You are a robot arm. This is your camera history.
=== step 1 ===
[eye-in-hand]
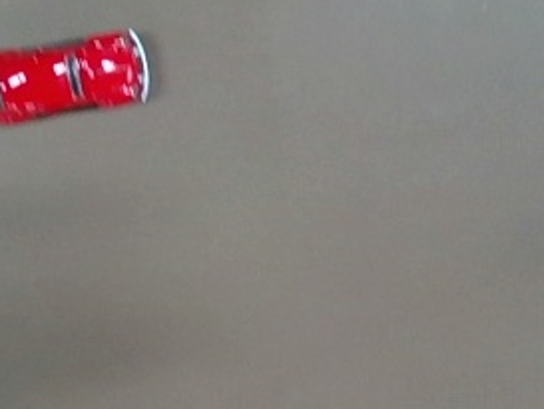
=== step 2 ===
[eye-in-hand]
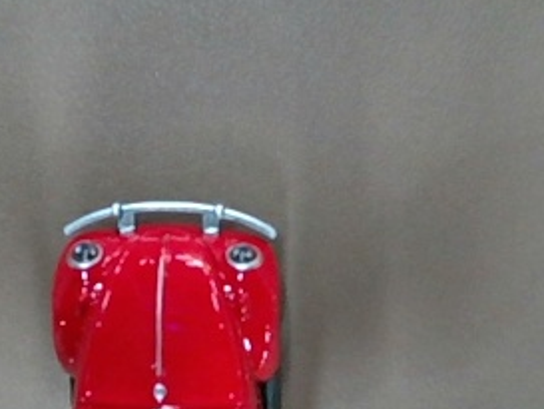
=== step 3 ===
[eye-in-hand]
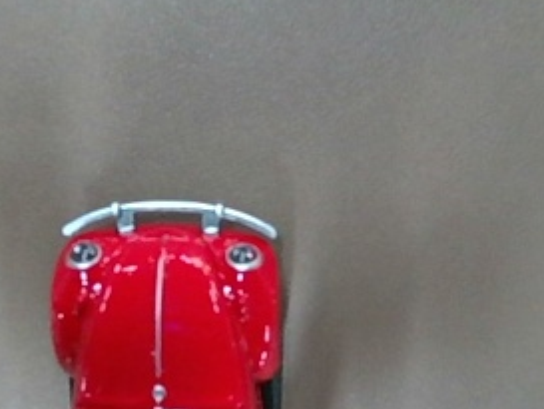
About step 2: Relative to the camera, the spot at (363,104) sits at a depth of 6.4 in.
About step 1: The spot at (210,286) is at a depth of 21.1 in.
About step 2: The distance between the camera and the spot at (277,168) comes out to 6.4 in.
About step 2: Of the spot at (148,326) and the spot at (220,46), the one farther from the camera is the spot at (220,46).
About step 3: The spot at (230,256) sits 5.8 in from the camera.
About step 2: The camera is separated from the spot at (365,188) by 6.5 in.
